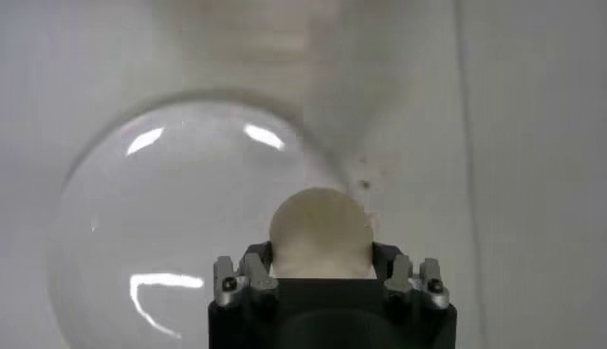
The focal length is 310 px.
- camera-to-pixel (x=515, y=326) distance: 15.9 inches
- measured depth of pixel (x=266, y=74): 14.4 inches
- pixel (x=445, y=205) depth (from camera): 16.0 inches
